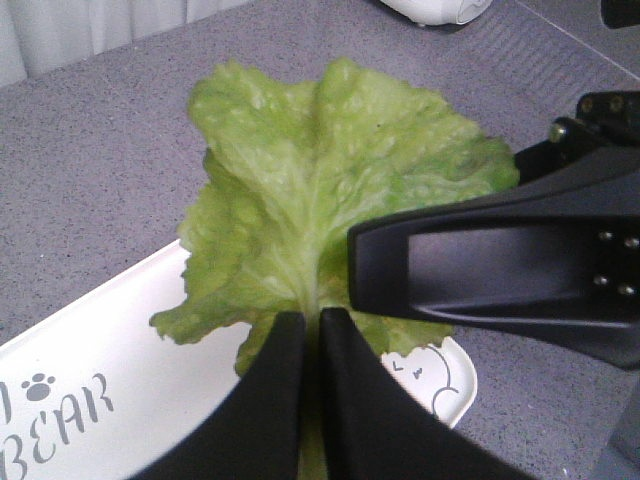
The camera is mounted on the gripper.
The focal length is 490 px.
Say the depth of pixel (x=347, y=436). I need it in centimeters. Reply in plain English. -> Pixel (x=347, y=436) sits about 6.9 cm away.
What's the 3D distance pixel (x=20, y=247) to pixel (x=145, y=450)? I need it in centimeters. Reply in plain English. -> The distance is about 20.0 cm.
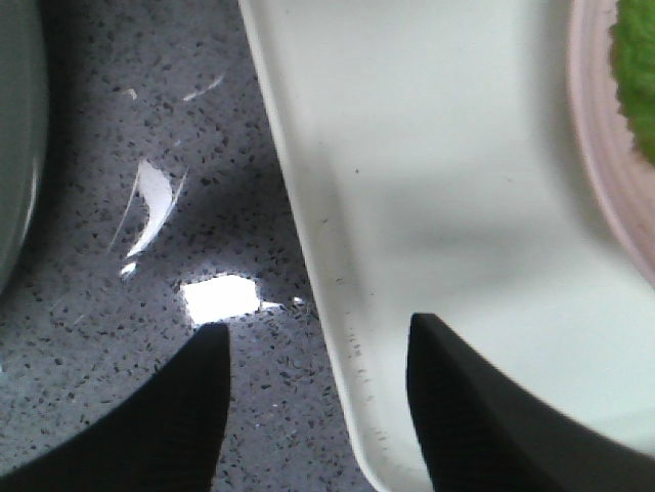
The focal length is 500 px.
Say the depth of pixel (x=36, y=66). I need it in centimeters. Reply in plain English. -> Pixel (x=36, y=66) sits about 14.8 cm away.
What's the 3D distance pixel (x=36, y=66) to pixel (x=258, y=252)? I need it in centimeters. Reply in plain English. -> The distance is about 8.9 cm.
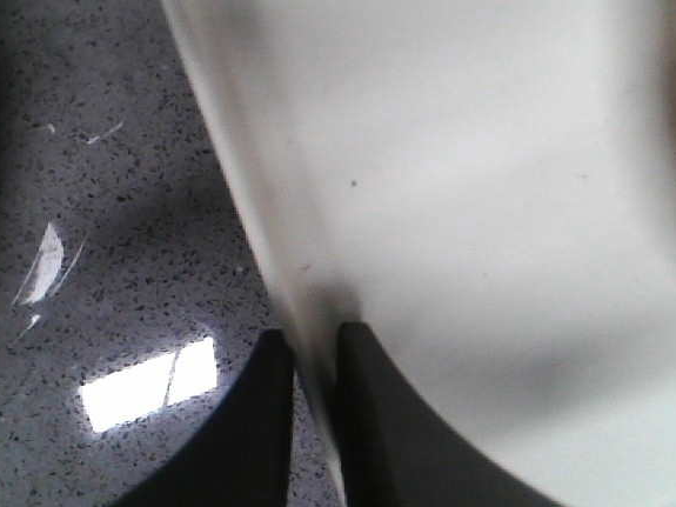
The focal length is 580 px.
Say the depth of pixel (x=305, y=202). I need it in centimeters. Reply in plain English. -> Pixel (x=305, y=202) sits about 12.9 cm away.
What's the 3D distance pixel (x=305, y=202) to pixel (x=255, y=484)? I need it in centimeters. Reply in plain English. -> The distance is about 7.2 cm.
